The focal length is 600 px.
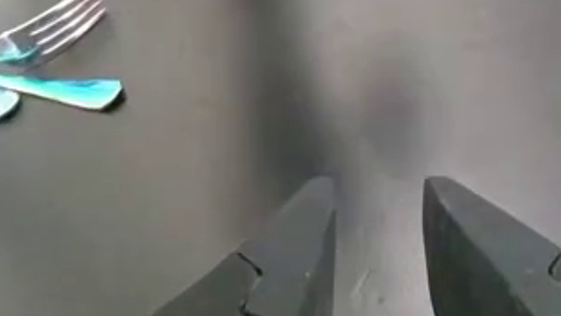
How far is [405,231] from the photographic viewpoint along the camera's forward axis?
25.2 cm

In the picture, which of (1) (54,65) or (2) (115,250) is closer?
(2) (115,250)

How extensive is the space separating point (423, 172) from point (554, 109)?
7.0cm

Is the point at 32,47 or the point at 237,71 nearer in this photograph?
the point at 237,71

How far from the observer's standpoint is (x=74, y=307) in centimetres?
26.4

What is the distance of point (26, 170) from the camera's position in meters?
0.310

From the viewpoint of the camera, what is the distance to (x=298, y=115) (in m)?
0.297

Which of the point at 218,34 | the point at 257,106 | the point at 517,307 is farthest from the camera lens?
the point at 218,34

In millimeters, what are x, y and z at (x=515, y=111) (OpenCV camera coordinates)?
(111, -22, 274)

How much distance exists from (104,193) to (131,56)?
0.294ft

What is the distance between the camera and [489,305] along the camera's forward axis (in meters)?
0.073

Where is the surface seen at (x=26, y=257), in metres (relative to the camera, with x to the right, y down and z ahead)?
(-0.113, 0.044, 0.282)

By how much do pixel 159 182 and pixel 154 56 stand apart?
86 millimetres

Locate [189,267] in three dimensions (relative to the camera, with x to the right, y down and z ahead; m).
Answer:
(-0.038, 0.045, 0.263)

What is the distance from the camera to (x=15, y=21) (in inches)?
15.11

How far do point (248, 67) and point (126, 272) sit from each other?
0.400 feet

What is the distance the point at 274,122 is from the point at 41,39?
0.166 metres

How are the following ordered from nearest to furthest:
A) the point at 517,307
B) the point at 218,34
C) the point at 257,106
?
the point at 517,307
the point at 257,106
the point at 218,34

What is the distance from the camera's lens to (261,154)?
0.289 metres

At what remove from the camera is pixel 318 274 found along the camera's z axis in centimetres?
8.0

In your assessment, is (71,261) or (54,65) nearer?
(71,261)

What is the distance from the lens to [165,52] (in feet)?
1.119

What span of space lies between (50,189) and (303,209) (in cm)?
24.0
